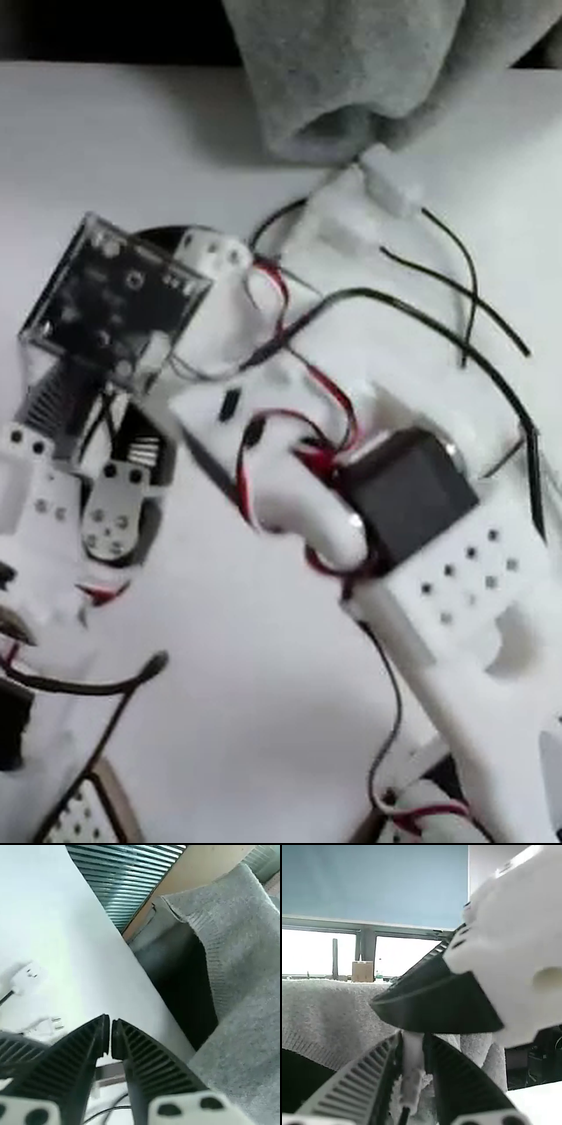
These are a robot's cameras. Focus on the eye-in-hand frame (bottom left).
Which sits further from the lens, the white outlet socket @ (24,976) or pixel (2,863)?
pixel (2,863)
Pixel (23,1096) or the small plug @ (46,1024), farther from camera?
small plug @ (46,1024)
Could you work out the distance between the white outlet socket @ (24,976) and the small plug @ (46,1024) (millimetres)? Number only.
80
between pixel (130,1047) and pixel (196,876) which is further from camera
pixel (196,876)
